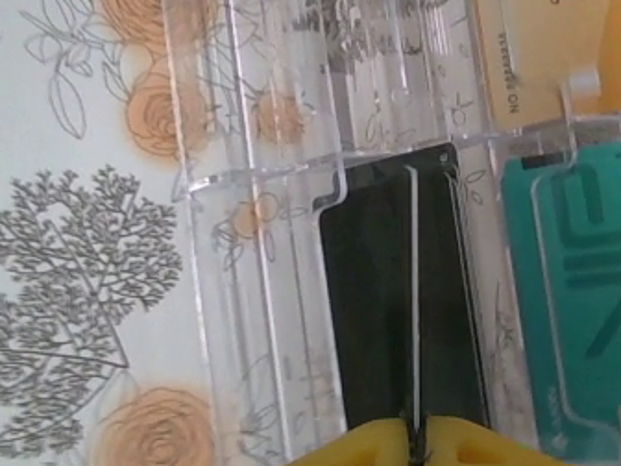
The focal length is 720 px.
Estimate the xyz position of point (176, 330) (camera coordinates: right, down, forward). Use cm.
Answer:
(-4.2, 3.0, 23.9)

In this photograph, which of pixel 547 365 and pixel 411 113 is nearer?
pixel 547 365

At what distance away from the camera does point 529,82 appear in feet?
0.671

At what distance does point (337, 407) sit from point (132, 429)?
0.069 meters

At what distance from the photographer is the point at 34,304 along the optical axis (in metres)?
0.223

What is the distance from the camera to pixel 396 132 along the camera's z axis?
0.916 feet

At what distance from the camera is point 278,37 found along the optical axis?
261mm

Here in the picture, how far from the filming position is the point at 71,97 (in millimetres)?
231

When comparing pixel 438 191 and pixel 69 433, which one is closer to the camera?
pixel 438 191

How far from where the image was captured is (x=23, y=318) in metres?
0.221

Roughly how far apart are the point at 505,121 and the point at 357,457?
0.149 meters

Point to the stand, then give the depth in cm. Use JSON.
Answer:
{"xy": [274, 17], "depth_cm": 26.1}

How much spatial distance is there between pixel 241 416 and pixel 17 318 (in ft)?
0.246

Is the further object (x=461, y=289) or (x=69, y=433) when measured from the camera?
(x=69, y=433)

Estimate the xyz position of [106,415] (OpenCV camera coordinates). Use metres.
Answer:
(-0.060, 0.054, 0.229)

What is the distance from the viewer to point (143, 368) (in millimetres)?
234

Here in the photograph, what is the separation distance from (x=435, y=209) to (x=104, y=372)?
0.112 metres

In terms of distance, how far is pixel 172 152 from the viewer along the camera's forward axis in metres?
0.243
